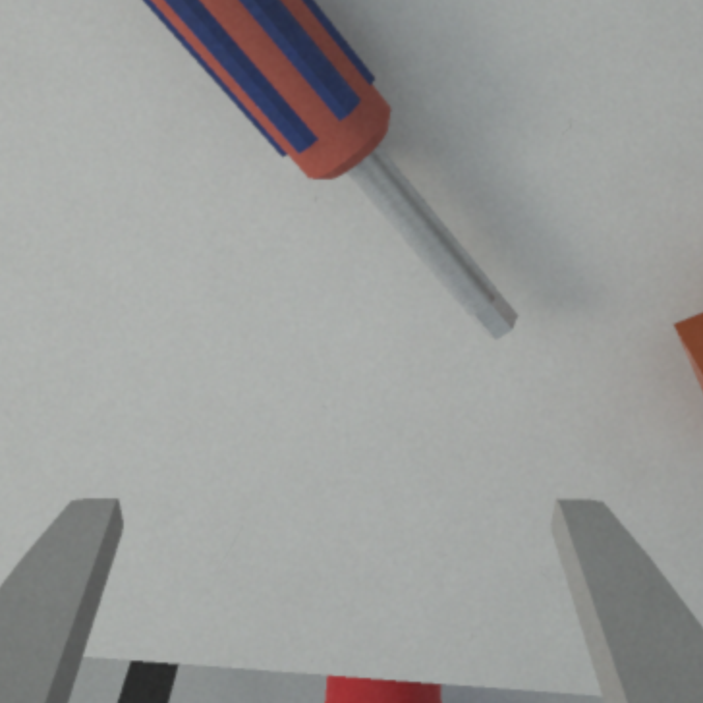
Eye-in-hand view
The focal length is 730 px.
1. I want to know how far the screwdriver at (x=277, y=55) is from the camera. Round it.
roughly 14 cm
2. Determine the distance from the screwdriver at (x=277, y=55) to point (x=551, y=682). Round it.
roughly 26 cm
3. I want to know how far point (x=561, y=55) is from the camera. Round it.
roughly 16 cm
4. Is it the case that point (x=443, y=518) is closer to the camera than point (x=506, y=674)? Write 1 for yes and 0 for no.
1
5. Compute the depth of point (x=551, y=682) in camera coordinates. Round it.
roughly 29 cm
6. how far away is point (x=526, y=593) from the camera in this shot
Round it.
roughly 26 cm
7. Give me the range from the camera to point (x=39, y=481). Round it.
roughly 25 cm
